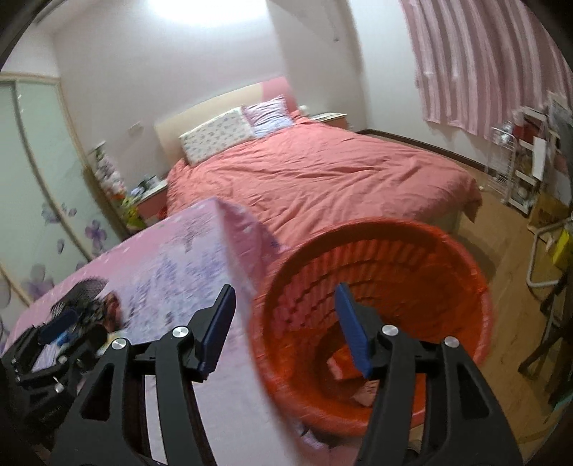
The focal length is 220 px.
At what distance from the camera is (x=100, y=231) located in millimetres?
1569

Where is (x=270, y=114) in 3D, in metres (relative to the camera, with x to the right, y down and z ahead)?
(-0.162, -1.204, 2.013)

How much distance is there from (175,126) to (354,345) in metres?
2.336

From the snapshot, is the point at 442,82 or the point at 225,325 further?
the point at 442,82

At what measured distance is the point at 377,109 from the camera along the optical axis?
244.6 cm

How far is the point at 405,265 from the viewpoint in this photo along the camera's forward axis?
0.310m

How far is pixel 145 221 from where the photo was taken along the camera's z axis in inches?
74.52

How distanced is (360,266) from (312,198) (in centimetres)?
56.1

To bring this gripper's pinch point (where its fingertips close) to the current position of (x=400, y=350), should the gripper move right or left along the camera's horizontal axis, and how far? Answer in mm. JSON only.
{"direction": "right", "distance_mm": 39}

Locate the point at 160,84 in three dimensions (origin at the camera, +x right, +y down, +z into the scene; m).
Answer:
(-1.266, -1.494, 1.575)

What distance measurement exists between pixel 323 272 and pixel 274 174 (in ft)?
3.114

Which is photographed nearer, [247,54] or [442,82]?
[442,82]

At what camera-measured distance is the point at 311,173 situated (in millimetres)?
1087

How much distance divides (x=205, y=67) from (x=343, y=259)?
2.366 metres

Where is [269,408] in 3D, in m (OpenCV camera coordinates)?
(-0.015, 0.152, 0.148)

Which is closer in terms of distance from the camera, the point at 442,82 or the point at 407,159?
the point at 407,159

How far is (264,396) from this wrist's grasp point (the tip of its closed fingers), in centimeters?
11.4

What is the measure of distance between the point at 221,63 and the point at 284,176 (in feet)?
5.564

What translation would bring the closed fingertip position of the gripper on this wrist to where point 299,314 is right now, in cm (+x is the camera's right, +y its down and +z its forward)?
(1.9, 8.8, 19.3)

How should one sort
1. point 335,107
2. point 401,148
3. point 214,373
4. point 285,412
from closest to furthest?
point 285,412
point 214,373
point 401,148
point 335,107

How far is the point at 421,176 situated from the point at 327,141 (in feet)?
2.616

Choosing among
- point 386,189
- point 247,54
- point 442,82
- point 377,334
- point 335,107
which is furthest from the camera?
point 335,107

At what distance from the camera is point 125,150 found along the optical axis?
68.27 inches

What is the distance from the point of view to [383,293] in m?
0.364

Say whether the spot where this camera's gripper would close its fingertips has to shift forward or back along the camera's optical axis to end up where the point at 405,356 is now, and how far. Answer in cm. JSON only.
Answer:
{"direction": "back", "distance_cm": 7.0}

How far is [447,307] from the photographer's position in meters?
0.232

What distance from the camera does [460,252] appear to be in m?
0.210
